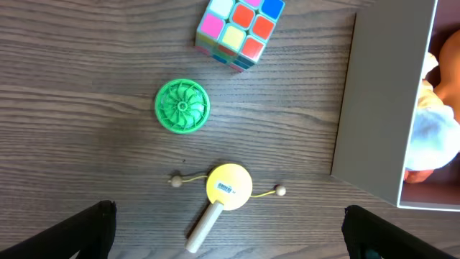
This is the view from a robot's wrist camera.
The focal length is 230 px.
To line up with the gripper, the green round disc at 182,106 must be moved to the right in this image.
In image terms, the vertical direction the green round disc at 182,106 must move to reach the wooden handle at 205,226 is down.
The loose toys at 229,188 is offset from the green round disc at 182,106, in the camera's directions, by 0.044 m to the right, 0.083 m down and 0.031 m forward.
